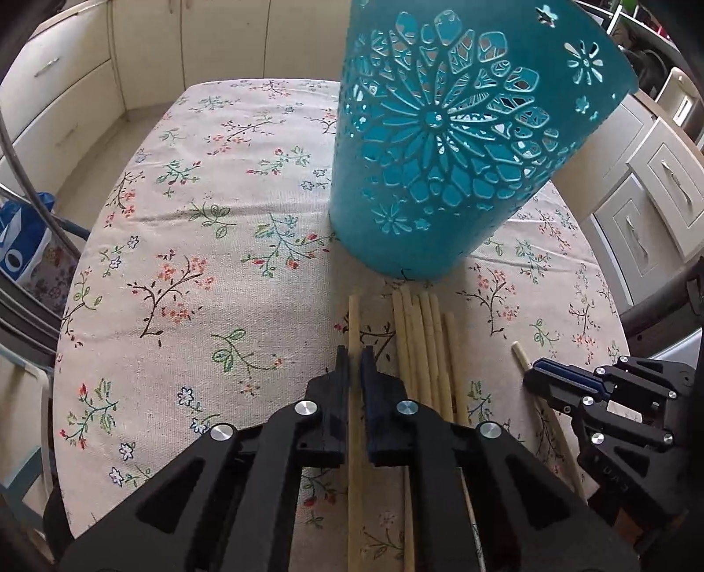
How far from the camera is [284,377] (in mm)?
121

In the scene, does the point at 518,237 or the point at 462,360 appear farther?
the point at 518,237

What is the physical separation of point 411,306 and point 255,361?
9.0 cm

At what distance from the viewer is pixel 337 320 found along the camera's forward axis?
14.2 cm

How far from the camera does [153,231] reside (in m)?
0.140

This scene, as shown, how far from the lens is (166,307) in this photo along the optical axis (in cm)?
12.0

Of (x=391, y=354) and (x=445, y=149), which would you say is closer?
(x=445, y=149)

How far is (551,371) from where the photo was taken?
5.07 inches

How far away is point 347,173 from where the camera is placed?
0.122m

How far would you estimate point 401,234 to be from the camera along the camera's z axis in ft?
0.420

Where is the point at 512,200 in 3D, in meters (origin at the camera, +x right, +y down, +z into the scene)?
(0.067, -0.036, 0.094)

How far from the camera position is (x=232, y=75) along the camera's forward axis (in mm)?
800

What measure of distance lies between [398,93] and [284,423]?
0.363 feet

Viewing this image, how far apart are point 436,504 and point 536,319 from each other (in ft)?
0.584

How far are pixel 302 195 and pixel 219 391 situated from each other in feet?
0.440

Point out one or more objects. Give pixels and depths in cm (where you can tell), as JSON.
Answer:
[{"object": "paler chopstick", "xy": [522, 354], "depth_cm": 15.1}, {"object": "teal cut-out basket", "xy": [440, 154], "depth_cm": 8.3}, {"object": "blue bag", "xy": [22, 242]}, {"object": "floral tablecloth", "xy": [220, 286], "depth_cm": 13.5}]

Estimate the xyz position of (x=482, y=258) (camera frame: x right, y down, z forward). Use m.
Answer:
(0.099, -0.021, 0.188)

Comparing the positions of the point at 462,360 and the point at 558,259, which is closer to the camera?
the point at 462,360
